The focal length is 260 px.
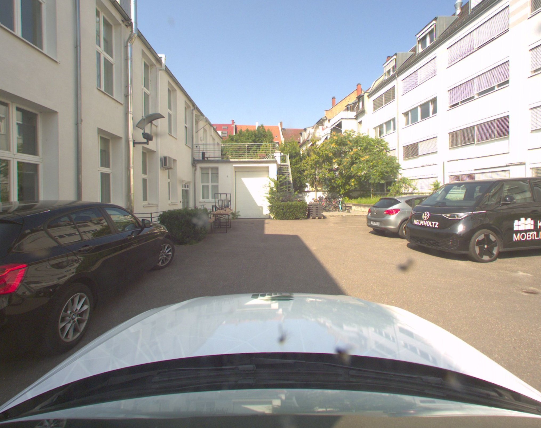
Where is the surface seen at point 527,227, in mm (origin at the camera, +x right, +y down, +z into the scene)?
(5899, 298, 6011)

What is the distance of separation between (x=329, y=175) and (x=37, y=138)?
68.7ft

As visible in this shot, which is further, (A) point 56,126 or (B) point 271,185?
(B) point 271,185

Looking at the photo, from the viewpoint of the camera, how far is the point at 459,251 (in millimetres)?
5838

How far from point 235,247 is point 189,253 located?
1.27 metres

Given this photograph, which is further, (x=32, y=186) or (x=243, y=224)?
(x=243, y=224)

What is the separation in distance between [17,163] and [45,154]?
2.30 feet

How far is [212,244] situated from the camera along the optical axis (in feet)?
25.7

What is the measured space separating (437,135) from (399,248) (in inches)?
663

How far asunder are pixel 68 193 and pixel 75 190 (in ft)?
0.71

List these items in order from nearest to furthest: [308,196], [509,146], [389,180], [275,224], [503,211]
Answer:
[503,211], [275,224], [509,146], [389,180], [308,196]

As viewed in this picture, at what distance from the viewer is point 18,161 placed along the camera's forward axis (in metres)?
5.53

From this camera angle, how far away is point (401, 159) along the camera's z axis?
24.0 m

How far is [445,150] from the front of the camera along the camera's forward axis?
1887cm

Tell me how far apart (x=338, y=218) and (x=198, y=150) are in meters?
11.5

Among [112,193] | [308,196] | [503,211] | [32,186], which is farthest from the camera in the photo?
[308,196]

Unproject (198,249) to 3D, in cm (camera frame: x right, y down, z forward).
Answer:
(-195, 93, 709)

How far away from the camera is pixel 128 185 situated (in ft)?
29.1

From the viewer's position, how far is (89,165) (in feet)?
23.8

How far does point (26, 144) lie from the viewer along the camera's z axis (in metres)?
6.09

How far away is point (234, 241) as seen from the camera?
8316 millimetres

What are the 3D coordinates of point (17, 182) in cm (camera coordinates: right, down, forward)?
(-549, -68, 557)

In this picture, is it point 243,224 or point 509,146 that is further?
point 509,146
